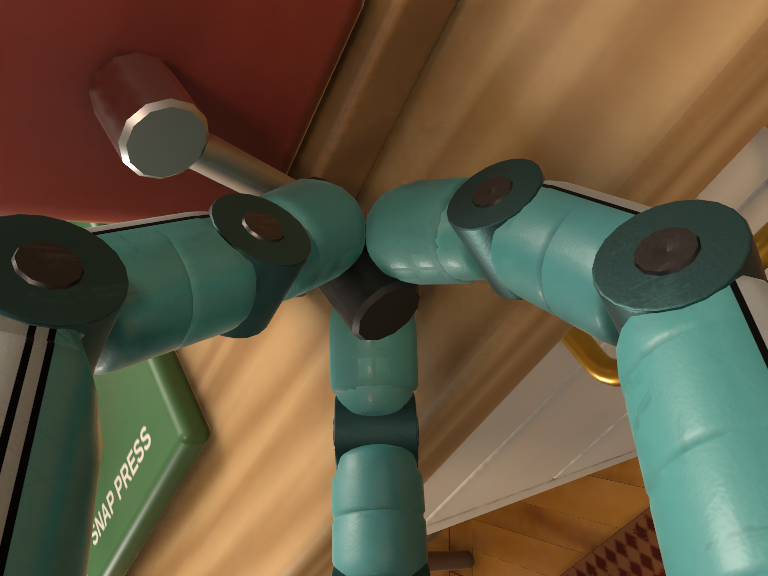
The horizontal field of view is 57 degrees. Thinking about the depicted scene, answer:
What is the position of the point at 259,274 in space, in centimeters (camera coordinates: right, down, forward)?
(-1.9, -0.2, 10.5)

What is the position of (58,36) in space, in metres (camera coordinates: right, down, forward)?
(-0.054, -0.042, 0.118)

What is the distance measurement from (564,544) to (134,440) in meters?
0.893

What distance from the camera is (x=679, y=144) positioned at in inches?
4.86

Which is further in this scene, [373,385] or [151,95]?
[373,385]

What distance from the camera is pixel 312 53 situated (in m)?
0.147

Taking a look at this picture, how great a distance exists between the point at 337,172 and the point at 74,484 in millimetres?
114

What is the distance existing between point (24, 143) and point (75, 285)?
61mm

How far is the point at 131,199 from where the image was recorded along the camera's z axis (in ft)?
0.484

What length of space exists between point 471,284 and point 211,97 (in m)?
0.067

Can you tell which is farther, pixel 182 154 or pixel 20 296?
pixel 182 154

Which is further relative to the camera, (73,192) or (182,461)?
(182,461)

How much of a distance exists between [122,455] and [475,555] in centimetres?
97.7

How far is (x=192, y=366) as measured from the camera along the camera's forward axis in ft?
0.800

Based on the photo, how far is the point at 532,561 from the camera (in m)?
1.051

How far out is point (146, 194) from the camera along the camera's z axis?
149 millimetres

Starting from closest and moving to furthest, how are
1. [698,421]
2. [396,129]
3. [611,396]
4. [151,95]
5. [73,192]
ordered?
[698,421] → [151,95] → [73,192] → [396,129] → [611,396]

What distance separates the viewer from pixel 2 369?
0.067 m

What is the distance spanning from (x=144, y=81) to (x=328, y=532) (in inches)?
5.07

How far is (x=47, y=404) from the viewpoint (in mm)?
67

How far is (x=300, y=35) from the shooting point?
14.3cm

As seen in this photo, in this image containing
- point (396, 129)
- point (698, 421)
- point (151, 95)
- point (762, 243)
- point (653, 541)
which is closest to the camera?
point (698, 421)

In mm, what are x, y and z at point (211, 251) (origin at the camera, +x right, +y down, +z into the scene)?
(-24, -5, 98)
